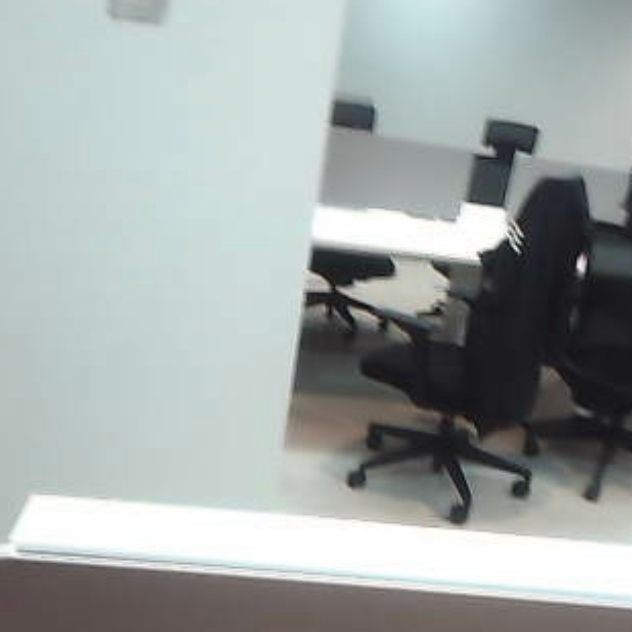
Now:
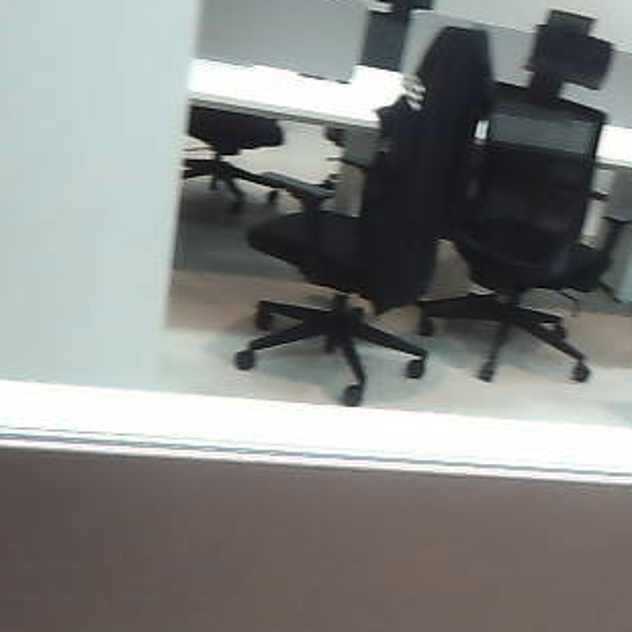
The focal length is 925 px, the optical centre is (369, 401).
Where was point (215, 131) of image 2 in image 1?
[333, 266]
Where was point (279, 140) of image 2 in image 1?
[391, 271]
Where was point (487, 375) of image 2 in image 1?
[593, 495]
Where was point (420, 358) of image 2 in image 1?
[524, 479]
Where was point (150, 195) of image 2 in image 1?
[275, 335]
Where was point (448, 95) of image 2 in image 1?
[546, 240]
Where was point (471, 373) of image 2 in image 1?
[576, 493]
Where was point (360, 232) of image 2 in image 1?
[465, 361]
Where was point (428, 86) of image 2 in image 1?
[527, 233]
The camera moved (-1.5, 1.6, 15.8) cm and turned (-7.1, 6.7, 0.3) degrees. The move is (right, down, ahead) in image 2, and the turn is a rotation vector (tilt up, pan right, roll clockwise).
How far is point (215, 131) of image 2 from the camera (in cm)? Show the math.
Same point in image 1: (333, 266)
Lens distortion: small
With the camera's turn undone = (333, 266) rotated by (7.1, -6.7, -0.3) degrees = (220, 144)
Parallax in y = 144 − 131 = 13 px
Pixels from centre = 144 − 401 = -257 px
Depth = (focal length × move down − pixels from centre × move ahead) / parallax = (925 × 1.6 − (-257) × 15.8) / 13 = (1480 − (-4060.6)) / 13 = 5540.6 / 13 = 426.2 cm
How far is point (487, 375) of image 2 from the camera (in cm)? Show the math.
Same point in image 1: (593, 495)
Lens distortion: small
With the camera's turn undone = (593, 495) rotated by (7.1, -6.7, -0.3) degrees = (480, 378)
Parallax in x = 480 − 487 = -7 px, too small to triangulate
Depth by eye ≈ 339.5 cm
